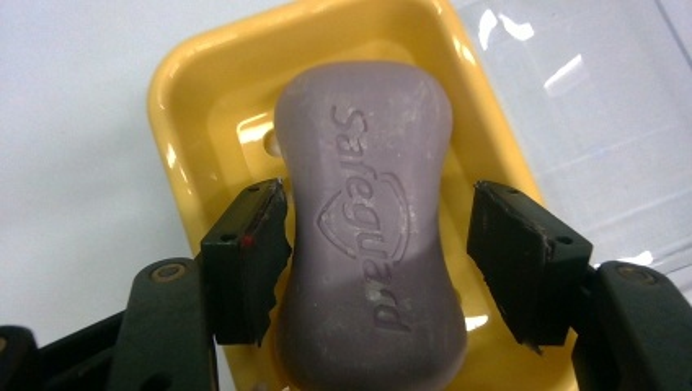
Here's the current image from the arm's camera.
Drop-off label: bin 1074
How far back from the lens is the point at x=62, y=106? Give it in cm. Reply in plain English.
From the viewpoint of this photo, the point at x=62, y=106 is 13.7 cm away.
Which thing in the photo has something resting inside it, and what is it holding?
The yellow dish, holding the soap
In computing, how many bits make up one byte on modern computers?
Eight bits
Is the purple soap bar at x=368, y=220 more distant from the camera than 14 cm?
No
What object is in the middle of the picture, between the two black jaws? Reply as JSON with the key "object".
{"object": "bar of soap"}
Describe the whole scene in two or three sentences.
A greyish-purple Safeguard soap bar lies in a glossy yellow dish on a white surface. Two black gripper jaws reach in from the bottom corners, one on each side of the bar. A clear plastic item is at the right.
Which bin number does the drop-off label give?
The label gives bin 1074.
